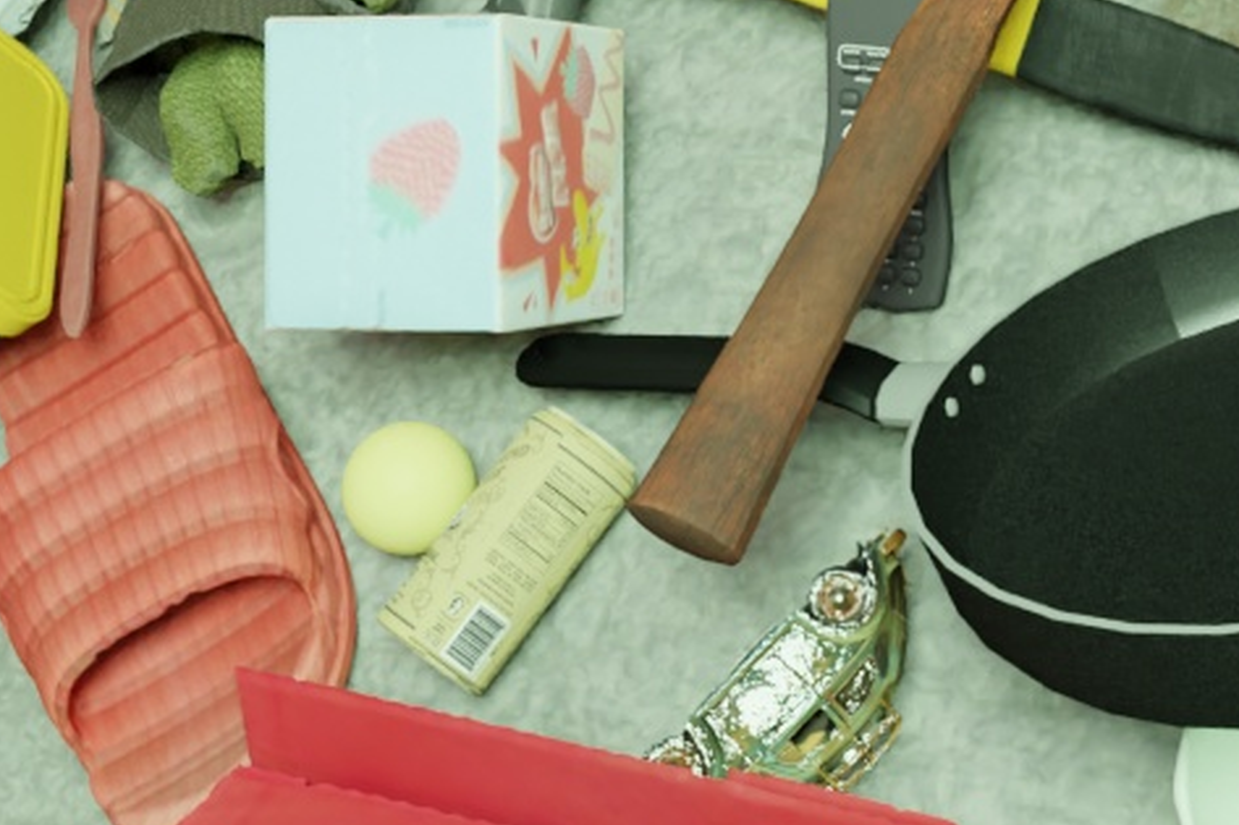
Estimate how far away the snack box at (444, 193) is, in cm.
72.9
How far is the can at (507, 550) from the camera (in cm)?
70.9
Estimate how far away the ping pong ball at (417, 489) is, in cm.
72.7
